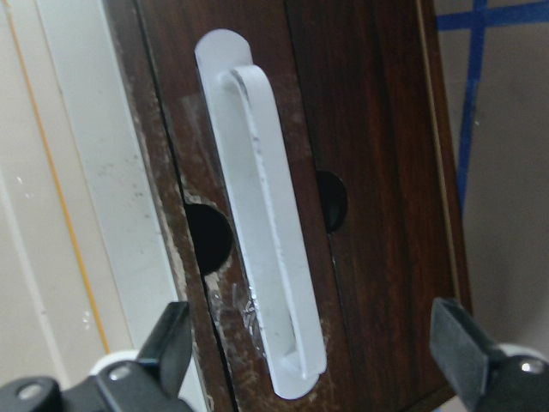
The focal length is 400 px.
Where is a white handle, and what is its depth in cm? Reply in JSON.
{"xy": [244, 120], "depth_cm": 19.9}
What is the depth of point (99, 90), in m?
0.19
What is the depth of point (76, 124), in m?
0.18
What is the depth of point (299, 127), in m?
0.23
